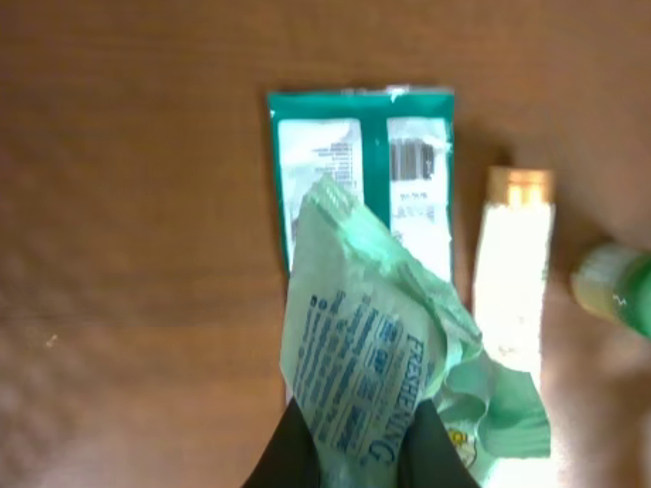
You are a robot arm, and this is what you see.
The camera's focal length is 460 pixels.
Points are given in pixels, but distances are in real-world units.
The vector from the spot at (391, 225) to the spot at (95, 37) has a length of 246 millimeters.
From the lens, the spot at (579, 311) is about 396 millimeters away.
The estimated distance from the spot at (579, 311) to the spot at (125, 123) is 403 millimeters.
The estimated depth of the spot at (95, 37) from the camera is 328 millimeters.
